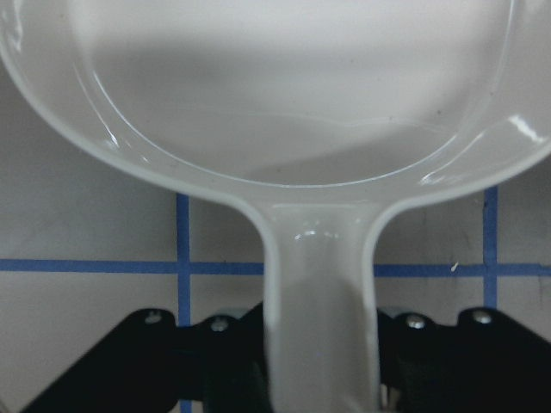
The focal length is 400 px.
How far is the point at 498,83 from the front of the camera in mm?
181

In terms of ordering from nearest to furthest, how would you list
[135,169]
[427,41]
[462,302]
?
[135,169]
[427,41]
[462,302]

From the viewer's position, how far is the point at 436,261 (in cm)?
30.4

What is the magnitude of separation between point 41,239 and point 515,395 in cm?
33.4

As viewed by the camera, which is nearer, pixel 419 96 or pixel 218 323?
pixel 218 323

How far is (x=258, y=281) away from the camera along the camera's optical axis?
1.010 feet

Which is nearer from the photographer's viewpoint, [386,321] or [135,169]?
[386,321]

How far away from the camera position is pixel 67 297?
31.4cm

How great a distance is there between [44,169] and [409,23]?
0.29 m

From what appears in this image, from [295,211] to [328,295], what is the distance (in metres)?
0.03

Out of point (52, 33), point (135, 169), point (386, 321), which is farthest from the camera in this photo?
point (52, 33)

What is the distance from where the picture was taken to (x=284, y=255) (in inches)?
4.75

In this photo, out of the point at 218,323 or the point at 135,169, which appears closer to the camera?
the point at 218,323

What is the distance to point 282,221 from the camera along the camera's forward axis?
125 millimetres

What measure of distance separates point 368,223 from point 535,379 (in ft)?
0.19

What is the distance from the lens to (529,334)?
0.10 metres

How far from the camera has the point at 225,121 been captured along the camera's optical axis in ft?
0.62

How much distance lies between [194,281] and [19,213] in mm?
152

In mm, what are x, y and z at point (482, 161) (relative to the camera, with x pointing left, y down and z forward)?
(-80, -18, 157)

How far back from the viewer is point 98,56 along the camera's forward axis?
18.0 cm

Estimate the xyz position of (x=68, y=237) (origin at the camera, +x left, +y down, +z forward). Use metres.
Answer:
(0.167, 0.025, 0.316)

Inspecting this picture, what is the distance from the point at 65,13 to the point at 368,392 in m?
0.19

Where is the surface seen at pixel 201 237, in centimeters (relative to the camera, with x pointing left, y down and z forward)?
(6.1, 2.5, 31.3)
